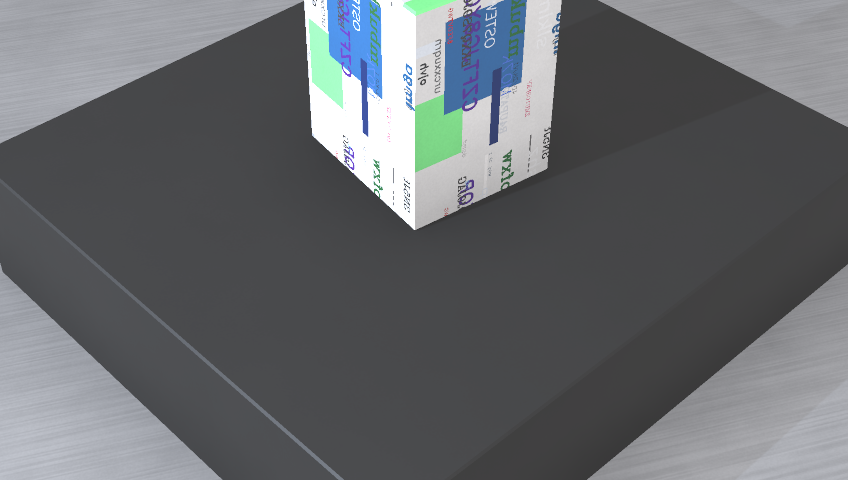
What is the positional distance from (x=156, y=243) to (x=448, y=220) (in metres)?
0.102

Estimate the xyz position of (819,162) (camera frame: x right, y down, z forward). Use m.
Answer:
(0.148, -0.029, 0.506)

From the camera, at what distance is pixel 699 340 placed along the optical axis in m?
0.478

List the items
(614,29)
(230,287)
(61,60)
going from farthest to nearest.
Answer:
(61,60) → (614,29) → (230,287)

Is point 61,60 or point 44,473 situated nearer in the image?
point 44,473

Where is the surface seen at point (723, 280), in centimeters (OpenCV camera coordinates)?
(10.3, 1.4, 46.6)

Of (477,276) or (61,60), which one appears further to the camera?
(61,60)

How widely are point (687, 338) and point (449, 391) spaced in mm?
98

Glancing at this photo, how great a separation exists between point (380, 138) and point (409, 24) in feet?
0.190

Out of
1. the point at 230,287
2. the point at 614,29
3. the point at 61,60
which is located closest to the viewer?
the point at 230,287

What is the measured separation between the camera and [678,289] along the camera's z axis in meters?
0.454

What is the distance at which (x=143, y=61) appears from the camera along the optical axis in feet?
2.165

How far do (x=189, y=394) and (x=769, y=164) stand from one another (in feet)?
0.749

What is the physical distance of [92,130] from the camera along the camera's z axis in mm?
518

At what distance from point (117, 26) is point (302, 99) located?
0.625ft

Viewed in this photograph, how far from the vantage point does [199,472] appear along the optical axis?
0.470 metres

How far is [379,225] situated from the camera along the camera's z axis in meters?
0.477

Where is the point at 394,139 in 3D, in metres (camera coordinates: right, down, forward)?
(-0.010, -0.034, 0.460)

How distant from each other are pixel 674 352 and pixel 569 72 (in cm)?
13.8

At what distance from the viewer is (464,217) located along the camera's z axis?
1.578 feet

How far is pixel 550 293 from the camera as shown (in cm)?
45.2

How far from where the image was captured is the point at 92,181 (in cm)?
49.5
